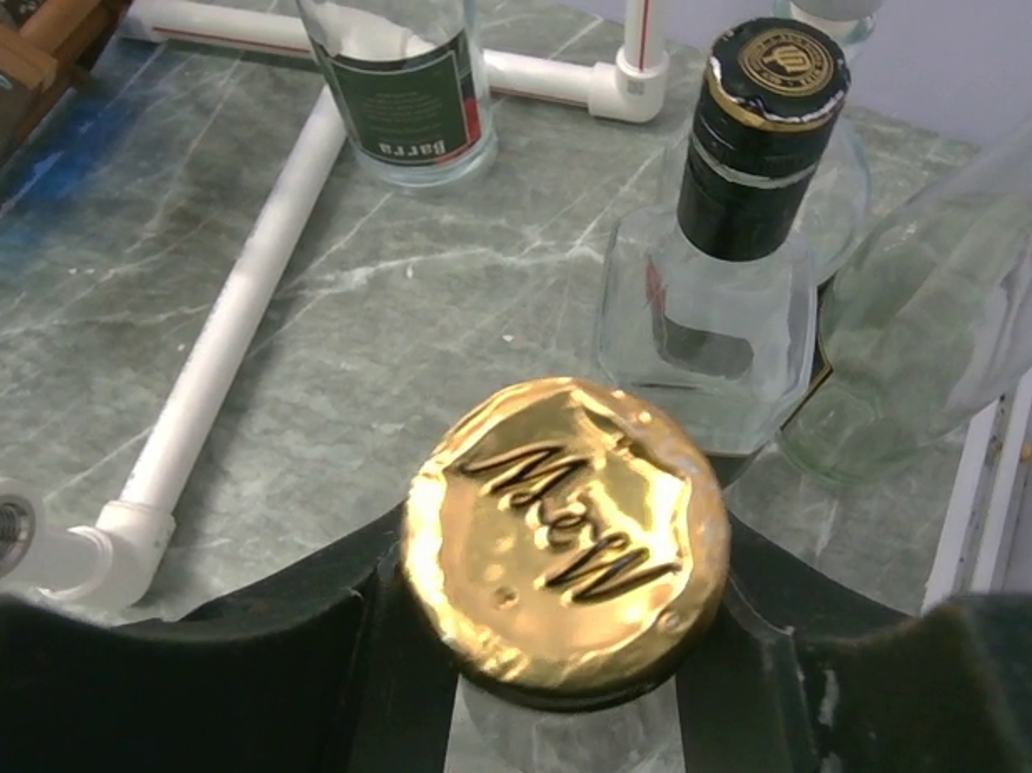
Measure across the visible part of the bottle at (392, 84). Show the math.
Physical span: about 8.4 cm
Opposite edges: (335, 93), (485, 70)
Apparent span = sqrt((485 - 335)^2 + (93 - 70)^2) = 152 px
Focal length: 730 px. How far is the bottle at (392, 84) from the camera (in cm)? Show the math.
Depth = focal length * physical span / apparent span = 730 * 8.4 / 152 = 40.3 cm
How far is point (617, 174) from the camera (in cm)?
48.1
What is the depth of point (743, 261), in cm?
18.2
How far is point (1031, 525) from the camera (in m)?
0.419
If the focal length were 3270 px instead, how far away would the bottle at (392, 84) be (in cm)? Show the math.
Depth = focal length * physical span / apparent span = 3270 * 8.4 / 152 = 180.7 cm
